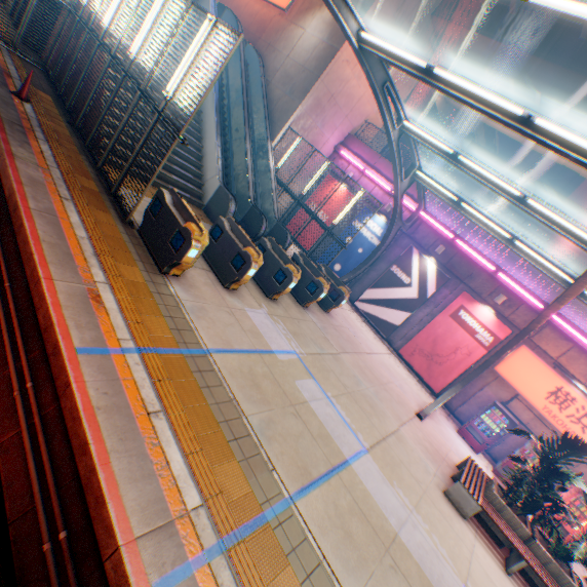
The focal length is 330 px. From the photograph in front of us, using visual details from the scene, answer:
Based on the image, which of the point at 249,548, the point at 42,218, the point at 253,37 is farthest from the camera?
the point at 253,37

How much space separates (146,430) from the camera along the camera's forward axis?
4324 millimetres

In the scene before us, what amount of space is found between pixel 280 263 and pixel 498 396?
37.2 ft

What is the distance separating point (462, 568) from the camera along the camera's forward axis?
6586 millimetres

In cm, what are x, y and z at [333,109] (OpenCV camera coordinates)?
(222, -1022, 1857)

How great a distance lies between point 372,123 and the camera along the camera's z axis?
20981mm

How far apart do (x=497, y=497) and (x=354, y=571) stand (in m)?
6.03

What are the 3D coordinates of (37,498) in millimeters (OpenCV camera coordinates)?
(-2908, 2334, 3712)

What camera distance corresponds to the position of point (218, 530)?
392 centimetres

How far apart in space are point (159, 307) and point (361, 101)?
18.3 m

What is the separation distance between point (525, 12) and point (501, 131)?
744 centimetres

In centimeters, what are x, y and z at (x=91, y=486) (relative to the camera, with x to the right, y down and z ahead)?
(-222, 214, 359)

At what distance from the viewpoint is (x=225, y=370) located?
6.36 metres

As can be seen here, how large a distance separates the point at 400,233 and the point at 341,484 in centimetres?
1428

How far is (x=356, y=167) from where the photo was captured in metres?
19.7

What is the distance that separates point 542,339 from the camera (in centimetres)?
1351

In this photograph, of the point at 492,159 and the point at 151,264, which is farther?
the point at 492,159

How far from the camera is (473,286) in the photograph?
1525 centimetres

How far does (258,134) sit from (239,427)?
648 inches

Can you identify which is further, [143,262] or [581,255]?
[581,255]

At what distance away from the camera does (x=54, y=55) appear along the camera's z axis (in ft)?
44.6

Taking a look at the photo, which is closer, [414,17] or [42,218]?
[42,218]

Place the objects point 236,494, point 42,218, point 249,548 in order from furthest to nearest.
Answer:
point 42,218 > point 236,494 > point 249,548
